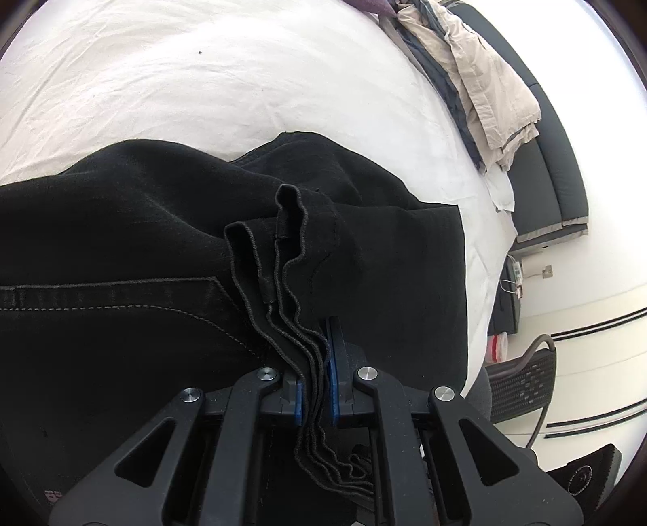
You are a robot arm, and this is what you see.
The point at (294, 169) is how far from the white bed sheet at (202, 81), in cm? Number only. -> 10.1
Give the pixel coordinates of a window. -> Not in the image.
